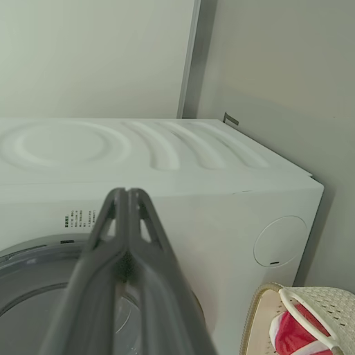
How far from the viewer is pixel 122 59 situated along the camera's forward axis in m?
0.74

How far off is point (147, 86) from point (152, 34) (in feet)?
0.39

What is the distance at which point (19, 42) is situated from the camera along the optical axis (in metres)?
0.65

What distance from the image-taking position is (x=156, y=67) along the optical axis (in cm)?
78.4

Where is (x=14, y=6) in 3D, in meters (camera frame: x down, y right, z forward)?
(-0.347, -0.325, 0.627)

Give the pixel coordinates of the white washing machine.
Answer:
[60, 154]

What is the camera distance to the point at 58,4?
653 mm

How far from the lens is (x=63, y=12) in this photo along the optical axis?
0.66m

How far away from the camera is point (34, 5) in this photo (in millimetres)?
637

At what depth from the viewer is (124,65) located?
0.75m

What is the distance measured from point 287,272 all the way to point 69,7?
636 millimetres

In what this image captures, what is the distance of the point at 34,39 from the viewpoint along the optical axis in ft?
2.16

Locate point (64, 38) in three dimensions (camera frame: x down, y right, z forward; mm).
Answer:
(-295, -239, 680)
